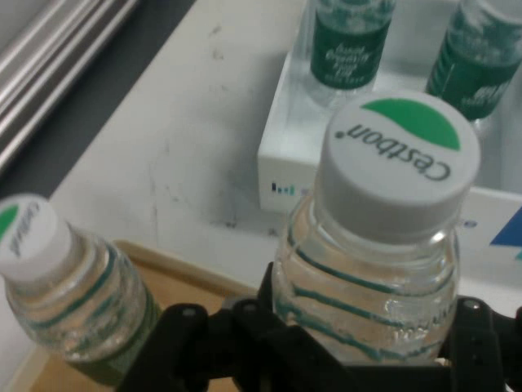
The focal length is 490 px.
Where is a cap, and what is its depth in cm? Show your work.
Pixel: (35, 237)
Edge pixels: (35, 195), (35, 278)
Span in the image = 278 - 195 = 83 px
Physical span ≈ 3.4 cm
Depth = focal length · physical span / span in the image = 490 · 3.4 / 83 = 20.1 cm
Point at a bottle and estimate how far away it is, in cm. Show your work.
Pixel: (78, 298)
Edge pixels: (30, 337), (96, 236)
Span in the image = √((96 - 30)² + (337 - 236)²) = 121 px
Physical span ≈ 5.4 cm
Depth = focal length · physical span / span in the image = 490 · 5.4 / 121 = 21.9 cm
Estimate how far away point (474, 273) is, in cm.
38.1
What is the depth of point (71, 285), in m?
0.21
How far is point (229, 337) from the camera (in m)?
0.13
